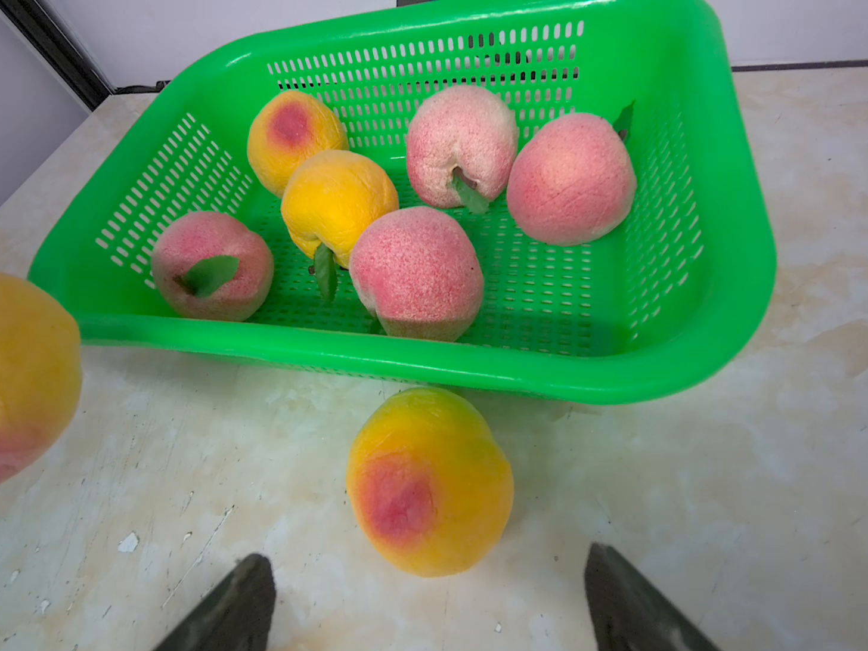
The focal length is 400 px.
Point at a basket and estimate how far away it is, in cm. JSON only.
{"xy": [737, 279], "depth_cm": 14.6}
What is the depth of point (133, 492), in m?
0.265
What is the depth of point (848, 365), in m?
0.208
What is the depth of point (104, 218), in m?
0.264
